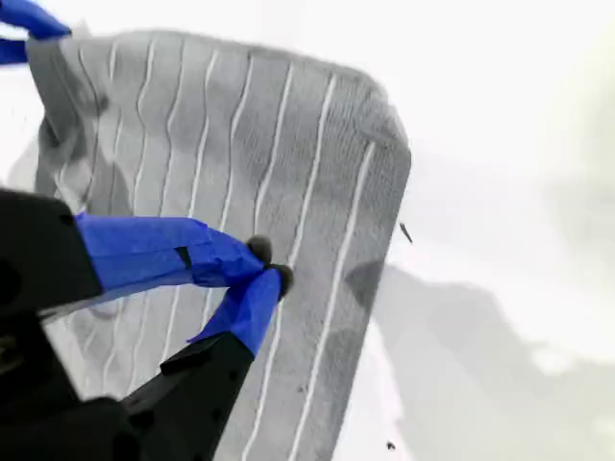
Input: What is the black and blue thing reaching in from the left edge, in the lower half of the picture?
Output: It is my gripper, with blue wrapping on its fingers.
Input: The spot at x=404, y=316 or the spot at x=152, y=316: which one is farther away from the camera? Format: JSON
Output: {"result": "spot at x=152, y=316"}
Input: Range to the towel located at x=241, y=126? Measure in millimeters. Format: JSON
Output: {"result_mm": 198}
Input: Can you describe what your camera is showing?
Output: A grey cloth with pale stripes lies on a white surface, with my blue-wrapped gripper fingers over it and more blue showing at the top-left corner.
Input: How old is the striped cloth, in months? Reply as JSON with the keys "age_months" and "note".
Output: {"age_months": null, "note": "I can't tell the cloth's age from a photo."}
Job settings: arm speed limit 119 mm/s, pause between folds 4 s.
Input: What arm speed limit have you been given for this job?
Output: My arm speed limit is 119 mm/s.
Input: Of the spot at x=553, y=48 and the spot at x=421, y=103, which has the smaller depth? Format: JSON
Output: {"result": "spot at x=553, y=48"}
